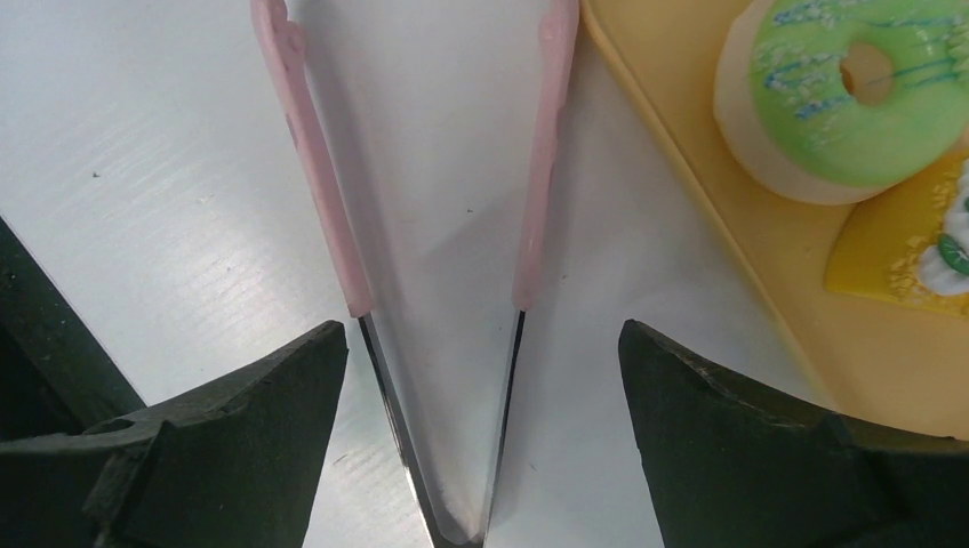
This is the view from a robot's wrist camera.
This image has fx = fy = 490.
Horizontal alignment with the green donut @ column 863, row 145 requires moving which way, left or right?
right
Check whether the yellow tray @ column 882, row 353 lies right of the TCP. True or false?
true
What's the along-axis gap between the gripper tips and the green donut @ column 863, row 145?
3 centimeters
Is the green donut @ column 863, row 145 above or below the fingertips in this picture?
above
